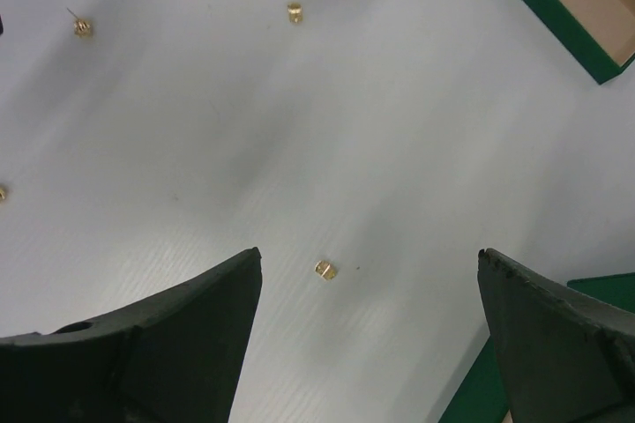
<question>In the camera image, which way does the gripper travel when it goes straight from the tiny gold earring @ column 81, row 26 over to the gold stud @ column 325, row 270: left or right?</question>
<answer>right</answer>
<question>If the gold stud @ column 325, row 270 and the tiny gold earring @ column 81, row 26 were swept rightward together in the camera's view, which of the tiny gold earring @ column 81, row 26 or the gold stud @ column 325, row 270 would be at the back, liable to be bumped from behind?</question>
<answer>the tiny gold earring</answer>
